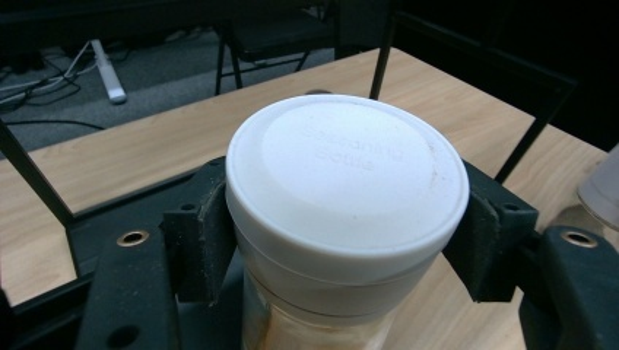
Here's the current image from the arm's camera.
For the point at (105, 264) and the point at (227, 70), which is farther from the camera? The point at (227, 70).
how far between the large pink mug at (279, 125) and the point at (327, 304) The camera can't see the large pink mug from here.
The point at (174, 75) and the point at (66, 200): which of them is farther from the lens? The point at (174, 75).
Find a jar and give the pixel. (343, 219)
